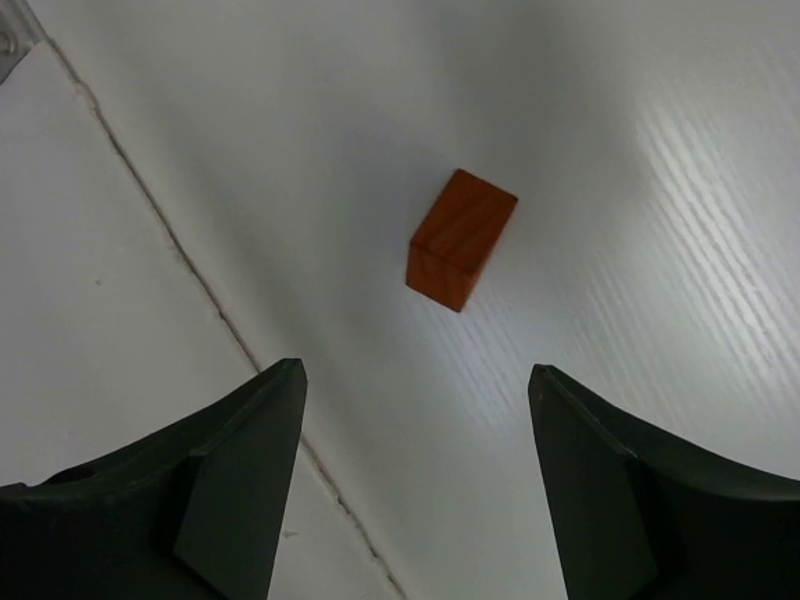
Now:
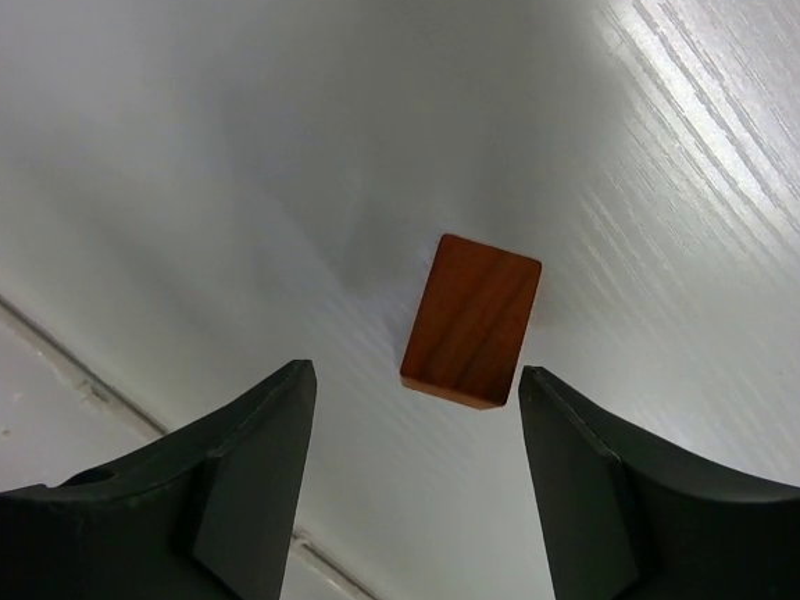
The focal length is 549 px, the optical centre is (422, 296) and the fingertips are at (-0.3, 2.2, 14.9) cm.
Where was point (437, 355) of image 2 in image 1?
[436, 237]
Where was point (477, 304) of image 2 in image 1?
[469, 213]
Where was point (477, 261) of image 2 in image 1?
[475, 189]
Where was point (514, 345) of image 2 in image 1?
[490, 240]
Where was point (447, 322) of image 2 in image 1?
[448, 220]
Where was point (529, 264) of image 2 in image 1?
[509, 198]
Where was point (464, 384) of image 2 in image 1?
[451, 257]
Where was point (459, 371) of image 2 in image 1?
[448, 248]
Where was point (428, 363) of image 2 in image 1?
[429, 240]
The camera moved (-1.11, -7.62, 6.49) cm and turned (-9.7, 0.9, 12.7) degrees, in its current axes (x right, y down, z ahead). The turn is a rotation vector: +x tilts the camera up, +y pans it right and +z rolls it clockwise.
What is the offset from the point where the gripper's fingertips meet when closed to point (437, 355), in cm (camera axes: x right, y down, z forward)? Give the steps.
Match in image 1: (436, 237)
Lens distortion: small
With the camera's turn undone = (436, 237) rotated by (9.7, -0.9, -12.7) degrees = (403, 140)
Parallax in y = 140 − 355 = -215 px
Pixels from centre = 140 − 296 = -156 px
Depth = (focal length × move down − pixels from centre × move ahead) ÷ parallax = (549 × (-7.62) − (-156) × 6.49) ÷ (-215) = (-4183.38 − (-1012.44)) ÷ (-215) = -3170.94 ÷ (-215) = 14.7 cm
Right of the camera = (x − centre x) × depth ÷ focal length = (437 − 422) × 14.7 ÷ 549 = 0.4 cm
Down from the camera = (y − centre y) × depth ÷ focal length = (355 − 296) × 14.7 ÷ 549 = 1.6 cm
From the fingertips = (right, down, depth) − fingertips = (0.4, 1.6, 14.7) − (-0.3, 2.2, 14.9) = (0.7, -0.6, -0.2) cm
Between the fingers? yes
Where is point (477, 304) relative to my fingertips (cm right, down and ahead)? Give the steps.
Match in image 1: (469, 213)
Lens distortion: small
With the camera's turn undone = (469, 213) rotated by (9.7, -0.9, -12.7) degrees = (431, 108)
Parallax in y = 108 − 304 = -196 px
Pixels from centre = 108 − 296 = -188 px
Depth = (focal length × move down − pixels from centre × move ahead) ÷ parallax = (549 × (-7.62) − (-188) × 6.49) ÷ (-196) = (-4183.38 − (-1220.12)) ÷ (-196) = -2963.26 ÷ (-196) = 15.1 cm
Right of the camera = (x − centre x) × depth ÷ focal length = (477 − 422) × 15.1 ÷ 549 = 1.5 cm
Down from the camera = (y − centre y) × depth ÷ focal length = (304 − 296) × 15.1 ÷ 549 = 0.2 cm
From the fingertips = (right, down, depth) − fingertips = (1.5, 0.2, 15.1) − (-0.3, 2.2, 14.9) = (1.8, -2.0, 0.2) cm
Between the fingers? no
